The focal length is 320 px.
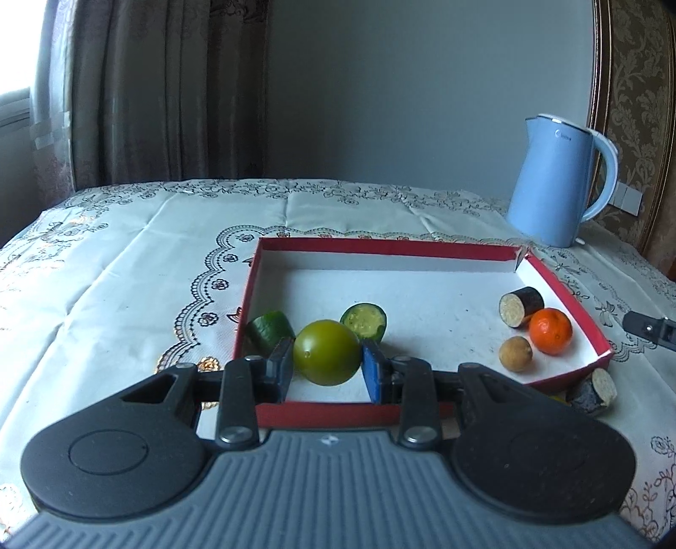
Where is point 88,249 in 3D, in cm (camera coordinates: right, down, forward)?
(-31.5, -2.4, 32.4)

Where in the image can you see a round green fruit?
[328, 358]

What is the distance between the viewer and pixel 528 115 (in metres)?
0.874

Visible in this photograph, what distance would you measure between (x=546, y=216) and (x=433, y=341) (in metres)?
0.398

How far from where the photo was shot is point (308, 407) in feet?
0.508

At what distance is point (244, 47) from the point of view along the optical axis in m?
0.969

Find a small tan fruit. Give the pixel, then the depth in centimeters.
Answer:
[516, 354], 20.8 centimeters

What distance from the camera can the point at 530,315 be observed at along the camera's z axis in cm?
24.9

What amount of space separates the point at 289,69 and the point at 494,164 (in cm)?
88.2

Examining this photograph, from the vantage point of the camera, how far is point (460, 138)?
103.4 centimetres

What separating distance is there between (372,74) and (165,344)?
1.150m

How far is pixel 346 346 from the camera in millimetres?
138

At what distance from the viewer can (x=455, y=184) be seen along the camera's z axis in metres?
1.127

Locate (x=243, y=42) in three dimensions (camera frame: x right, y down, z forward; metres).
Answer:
(-0.330, -0.872, 0.958)

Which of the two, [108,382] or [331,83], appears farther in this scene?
[331,83]

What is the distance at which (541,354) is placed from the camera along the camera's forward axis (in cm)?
23.4

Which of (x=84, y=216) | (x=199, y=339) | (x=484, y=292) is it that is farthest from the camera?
(x=84, y=216)

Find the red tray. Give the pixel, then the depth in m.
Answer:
[380,247], 0.325 m

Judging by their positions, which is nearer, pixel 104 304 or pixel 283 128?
pixel 104 304

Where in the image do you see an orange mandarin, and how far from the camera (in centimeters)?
[550,330], 22.3 centimeters

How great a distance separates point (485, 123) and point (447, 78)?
21.7cm
